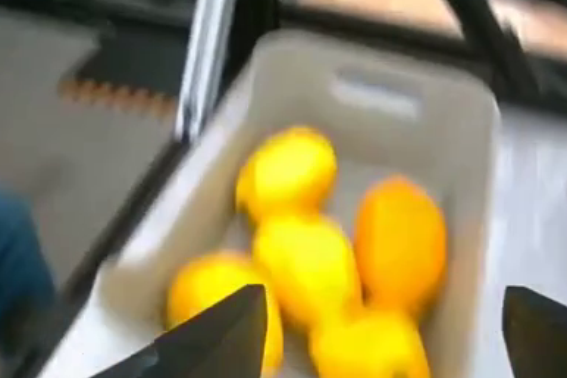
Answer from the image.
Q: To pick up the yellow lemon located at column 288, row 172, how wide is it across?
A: About 0.057 meters.
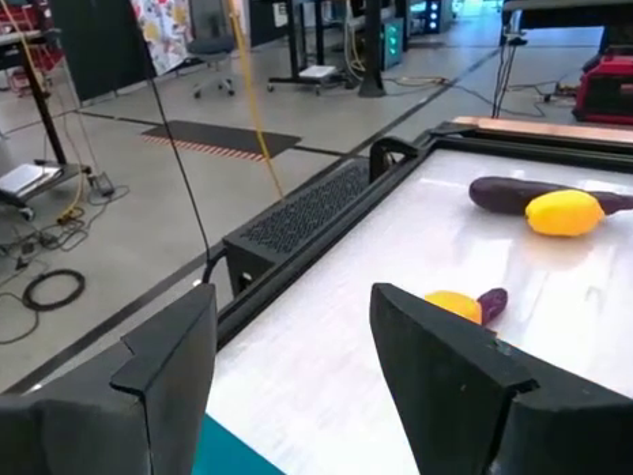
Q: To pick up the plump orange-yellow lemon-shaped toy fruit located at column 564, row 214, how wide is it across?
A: About 0.048 meters.
